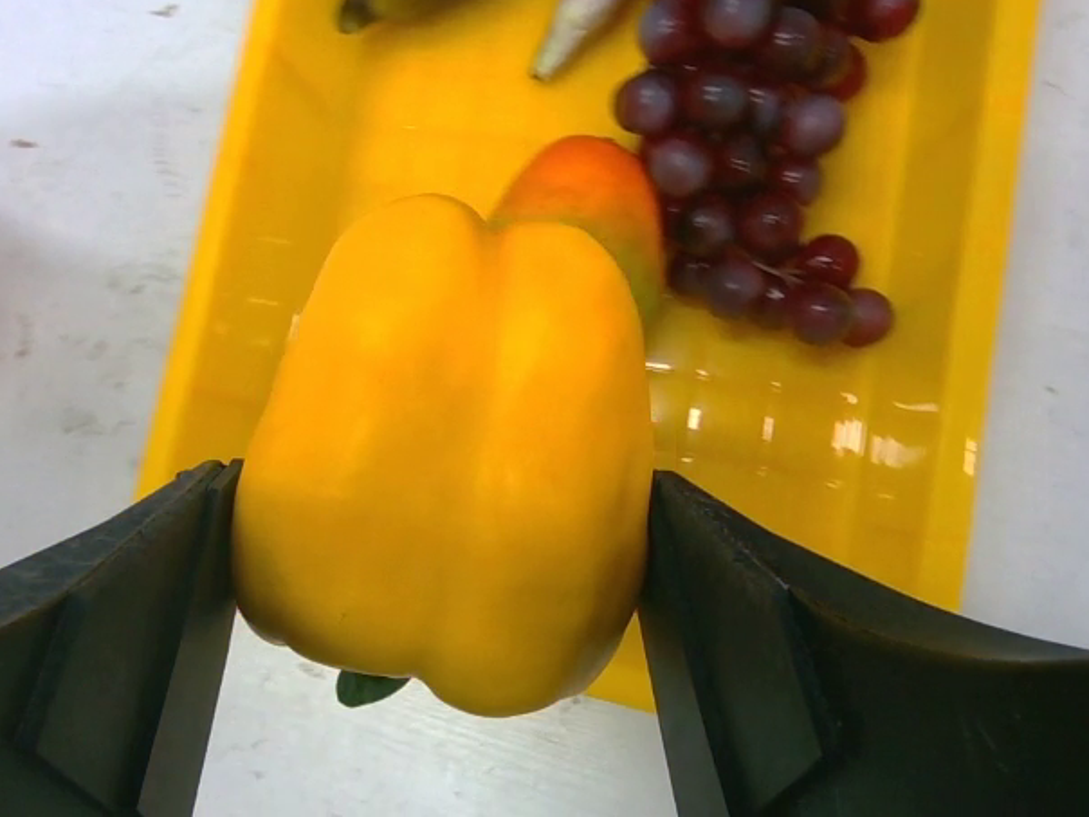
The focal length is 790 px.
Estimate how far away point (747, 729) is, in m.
0.090
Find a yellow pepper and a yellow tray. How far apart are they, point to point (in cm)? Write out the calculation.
Yellow pepper: pixel (444, 491), depth ≈ 11.6 cm
Yellow tray: pixel (826, 437), depth ≈ 27.0 cm
Offset in the image plane ≈ 13.1 cm
Depth offset = 27.0 - 11.6 = 15.4 cm
Straight-line distance = sqrt(offset in the image plane^2 + depth offset^2) = sqrt(13.1^2 + 15.4^2) = 20.2 cm
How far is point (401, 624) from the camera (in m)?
0.117
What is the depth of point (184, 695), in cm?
11.2
